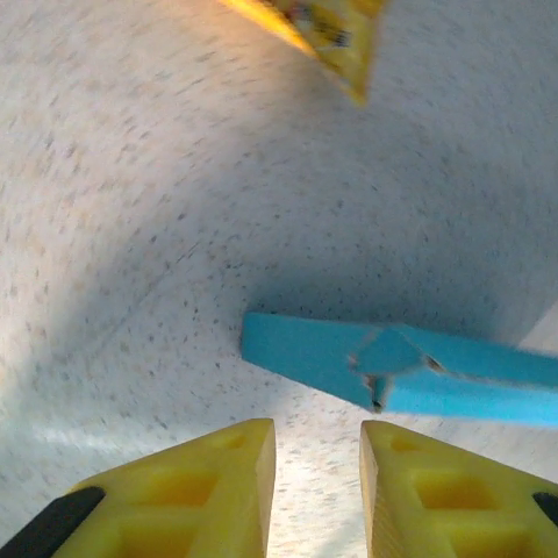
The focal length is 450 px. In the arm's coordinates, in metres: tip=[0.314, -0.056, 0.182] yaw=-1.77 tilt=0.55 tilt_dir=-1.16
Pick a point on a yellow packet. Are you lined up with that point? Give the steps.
Yellow packet: at (330, 29)
Where the gripper would land: (176, 294)
Error right in the picture ≈ 0.077 m
Error up in the picture ≈ 0.135 m
Picture right, in the arm's axes = (cos(yaw), sin(yaw)) = (cos(-1.77), sin(-1.77)) = (-0.198, -0.980)
Picture up, in the arm's axes = (-sin(yaw), cos(yaw)) = (0.980, -0.198)
Move = error right · picture right + error up · picture up = 0.077 · (-0.198, -0.980) + 0.135 · (0.980, -0.198) = (0.117, -0.102) m
Target = tip + move = (0.314, -0.056) + (0.117, -0.102) = (0.431, -0.158) m
Length of the move = √(0.117² + (-0.102)²) = 0.155 m
Lined up (within 0.02 m)? 0.155 ≥ 0.02, so no
